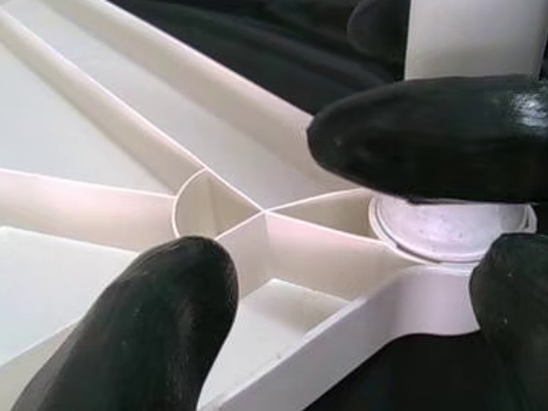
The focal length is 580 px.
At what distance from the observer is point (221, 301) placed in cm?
9.3

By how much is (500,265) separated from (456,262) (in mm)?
34

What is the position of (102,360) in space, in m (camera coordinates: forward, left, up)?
(0.062, 0.018, -0.016)

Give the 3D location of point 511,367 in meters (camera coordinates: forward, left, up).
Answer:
(0.082, -0.035, -0.024)

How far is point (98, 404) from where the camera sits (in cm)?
5.8

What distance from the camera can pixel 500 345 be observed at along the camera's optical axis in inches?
3.43

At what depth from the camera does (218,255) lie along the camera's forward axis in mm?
95

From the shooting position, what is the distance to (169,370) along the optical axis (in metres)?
0.07

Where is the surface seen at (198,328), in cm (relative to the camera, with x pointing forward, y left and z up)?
(8.0, 1.0, -1.7)

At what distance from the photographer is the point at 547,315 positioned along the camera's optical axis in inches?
2.87

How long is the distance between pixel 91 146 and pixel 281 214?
4.12 inches

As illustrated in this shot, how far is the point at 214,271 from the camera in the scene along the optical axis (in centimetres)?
9.0

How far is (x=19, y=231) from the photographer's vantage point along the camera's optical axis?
0.19m

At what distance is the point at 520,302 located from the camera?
81mm
